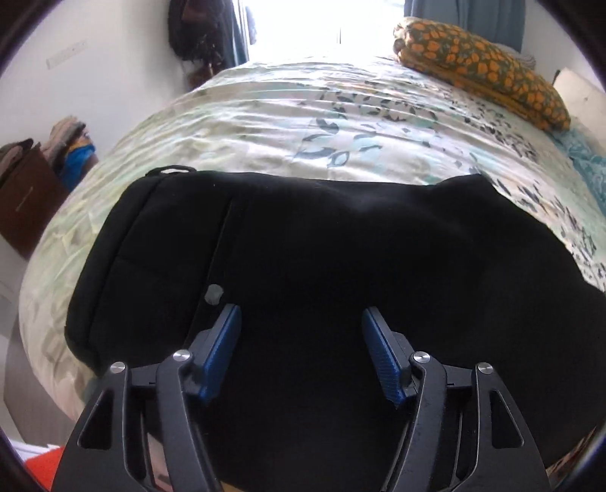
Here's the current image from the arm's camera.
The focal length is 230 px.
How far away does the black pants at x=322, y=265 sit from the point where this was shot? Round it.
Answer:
13 cm.
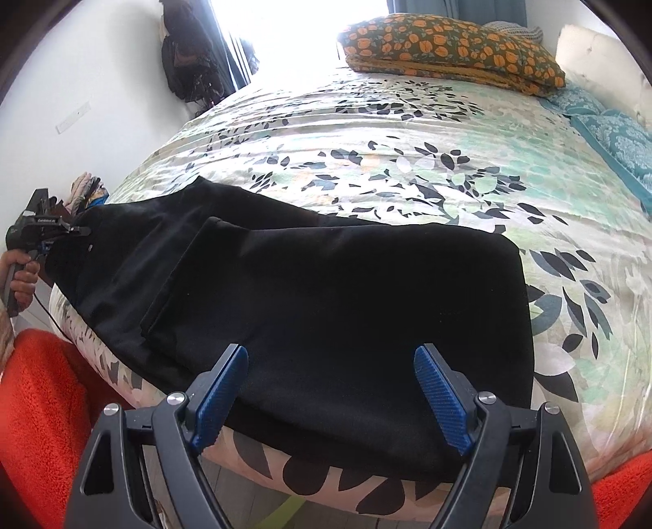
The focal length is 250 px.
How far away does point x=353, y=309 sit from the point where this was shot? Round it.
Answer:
16 cm.
